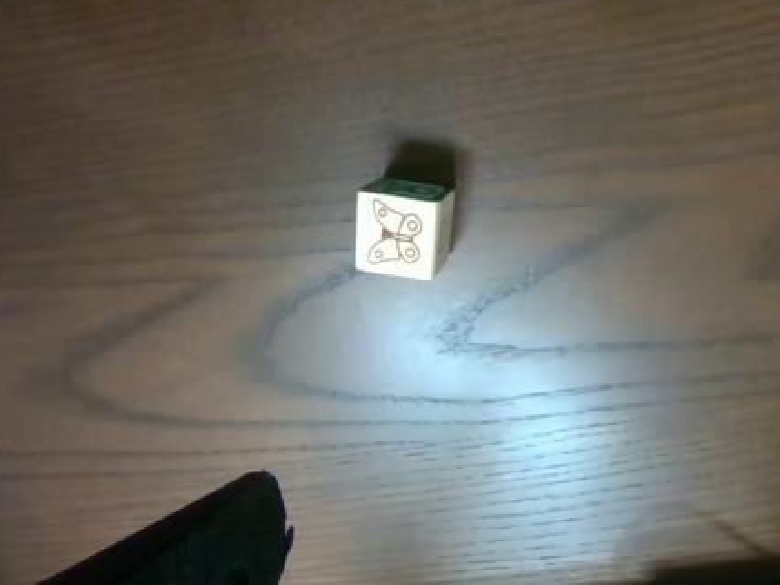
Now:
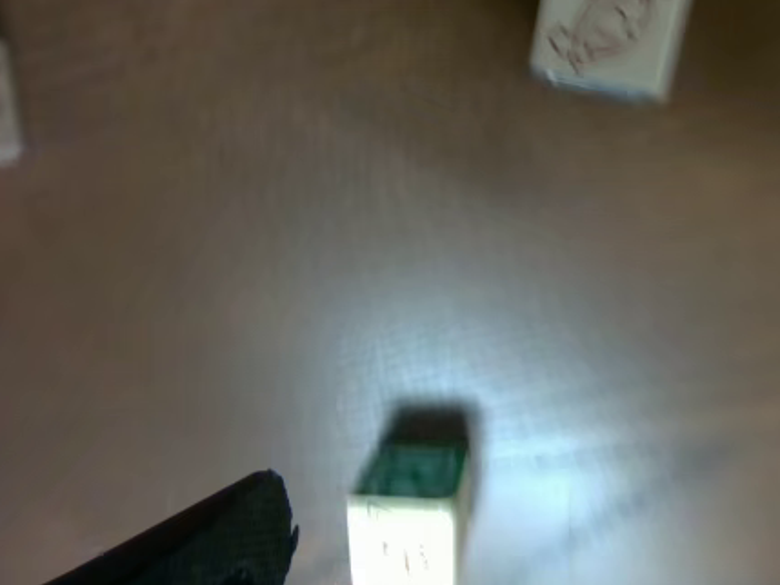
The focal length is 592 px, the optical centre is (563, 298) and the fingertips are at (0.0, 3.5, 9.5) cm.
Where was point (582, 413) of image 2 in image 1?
[547, 164]
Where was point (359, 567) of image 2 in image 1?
[362, 246]
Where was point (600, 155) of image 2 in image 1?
out of view
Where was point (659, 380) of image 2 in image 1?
[609, 144]
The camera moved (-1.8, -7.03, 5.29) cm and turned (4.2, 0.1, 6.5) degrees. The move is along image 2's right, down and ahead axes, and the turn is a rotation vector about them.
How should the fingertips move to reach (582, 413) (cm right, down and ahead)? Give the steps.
Match in image 1: (547, 164)
Lens distortion: small
Without the rotation = (547, 164) rotated by (-4.2, -0.1, -6.5) degrees = (534, 212)
Shift in y = 212 - 413 = -201 px
Pixels from centre = 212 - 298 = -86 px
Depth = (focal length * move down - pixels from centre * move ahead) / shift = (592 * (-7.03) - (-86) * 5.29) / (-201) = (-4161.76 - (-454.94)) / (-201) = -3706.82 / (-201) = 18.4 cm
Right of the camera = (x - centre x) * depth / focal length = (582 - 563) * 18.4 / 592 = 0.6 cm
Down from the camera = (y - centre y) * depth / focal length = (413 - 298) * 18.4 / 592 = 3.6 cm
From the fingertips = (right, down, depth) - fingertips = (0.6, 3.6, 18.4) - (0.0, 3.5, 9.5) = (0.6, 0.1, 8.9) cm
Is that point where the fingertips would close? no
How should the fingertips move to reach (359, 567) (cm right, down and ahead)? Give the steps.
Match in image 1: (362, 246)
Lens distortion: small
Without the rotation = (362, 246) rotated by (-4.2, -0.1, -6.5) degrees = (359, 312)
Shift in y = 312 - 567 = -255 px
Pixels from centre = 312 - 298 = 14 px
Depth = (focal length * move down - pixels from centre * move ahead) / shift = (592 * (-7.03) - 14 * 5.29) / (-255) = (-4161.76 - 74.06) / (-255) = -4235.82 / (-255) = 16.6 cm
Right of the camera = (x - centre x) * depth / focal length = (359 - 563) * 16.6 / 592 = -5.7 cm
Down from the camera = (y - centre y) * depth / focal length = (567 - 298) * 16.6 / 592 = 7.5 cm
From the fingertips = (right, down, depth) - fingertips = (-5.7, 7.5, 16.6) - (0.0, 3.5, 9.5) = (-5.7, 4.0, 7.1) cm
Is that point where the fingertips would close? no
